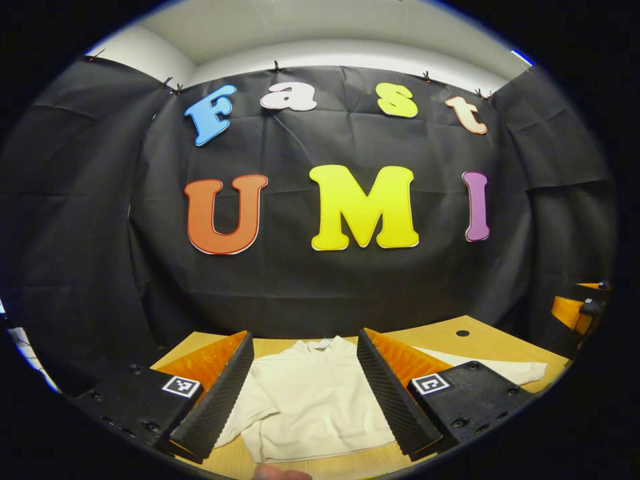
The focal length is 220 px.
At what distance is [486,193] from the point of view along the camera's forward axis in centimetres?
65.1

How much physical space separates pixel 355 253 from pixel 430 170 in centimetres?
43.7

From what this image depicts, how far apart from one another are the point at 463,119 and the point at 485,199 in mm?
424

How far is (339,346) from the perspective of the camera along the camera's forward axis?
1.889 feet

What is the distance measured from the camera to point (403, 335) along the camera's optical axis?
24.50 inches

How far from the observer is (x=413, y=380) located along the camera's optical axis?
0.220 ft

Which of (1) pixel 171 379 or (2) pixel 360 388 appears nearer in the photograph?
(1) pixel 171 379

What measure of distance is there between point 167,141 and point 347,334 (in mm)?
1102

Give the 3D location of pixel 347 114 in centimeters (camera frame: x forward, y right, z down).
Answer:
(68.0, 10.9, -54.5)

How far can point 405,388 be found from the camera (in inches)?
2.63

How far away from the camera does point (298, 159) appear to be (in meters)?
0.673

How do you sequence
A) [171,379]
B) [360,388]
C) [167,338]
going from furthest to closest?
[167,338] → [360,388] → [171,379]

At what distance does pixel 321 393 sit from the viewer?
33.2 cm

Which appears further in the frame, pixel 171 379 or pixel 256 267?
pixel 256 267

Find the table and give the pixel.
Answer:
[483, 340]

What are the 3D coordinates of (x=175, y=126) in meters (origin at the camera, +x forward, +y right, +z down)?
(0.633, -0.612, -0.565)

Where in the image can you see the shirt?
(310, 400)

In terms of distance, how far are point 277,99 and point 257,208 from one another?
0.533 meters

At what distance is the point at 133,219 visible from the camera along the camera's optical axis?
58.7cm
